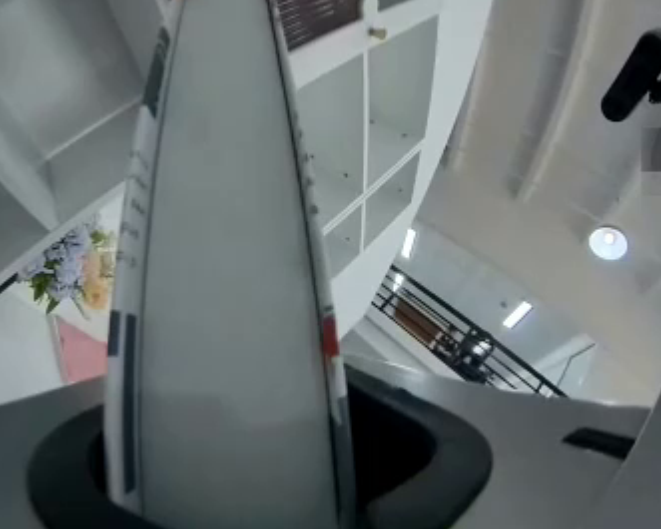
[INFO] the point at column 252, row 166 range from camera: 7.7cm
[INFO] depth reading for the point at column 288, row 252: 7.4cm
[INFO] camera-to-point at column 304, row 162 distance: 8.1cm
